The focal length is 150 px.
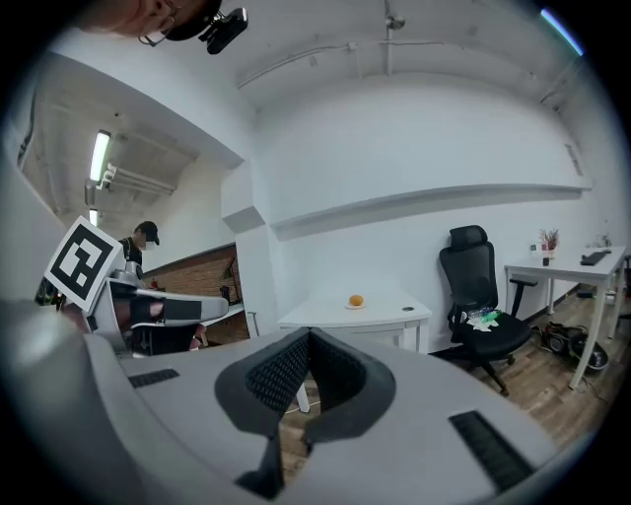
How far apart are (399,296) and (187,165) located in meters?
3.48

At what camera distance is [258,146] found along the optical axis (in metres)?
1.37

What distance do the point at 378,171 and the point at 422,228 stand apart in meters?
0.59

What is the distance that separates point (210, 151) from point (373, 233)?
5.263 ft

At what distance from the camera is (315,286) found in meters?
1.32

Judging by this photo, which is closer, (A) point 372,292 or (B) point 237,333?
(A) point 372,292

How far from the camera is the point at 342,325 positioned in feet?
2.19

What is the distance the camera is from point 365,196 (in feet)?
3.47

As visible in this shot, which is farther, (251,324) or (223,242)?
(223,242)

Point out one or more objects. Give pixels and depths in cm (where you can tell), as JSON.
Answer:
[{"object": "chair", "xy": [474, 276]}, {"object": "food", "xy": [356, 300], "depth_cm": 87.2}, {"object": "table", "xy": [360, 319], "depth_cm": 67.6}]

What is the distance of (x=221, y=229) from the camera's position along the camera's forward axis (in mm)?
1521

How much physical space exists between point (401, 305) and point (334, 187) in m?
0.96

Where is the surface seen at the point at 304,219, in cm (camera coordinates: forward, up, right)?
(133.9, 31.4, -9.6)

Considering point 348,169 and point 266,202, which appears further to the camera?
point 266,202

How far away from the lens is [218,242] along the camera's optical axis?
153.3 cm

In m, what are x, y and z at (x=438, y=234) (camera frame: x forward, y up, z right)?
(1.013, 0.160, 1.018)

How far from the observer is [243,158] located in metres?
1.19

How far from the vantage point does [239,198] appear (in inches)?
46.89
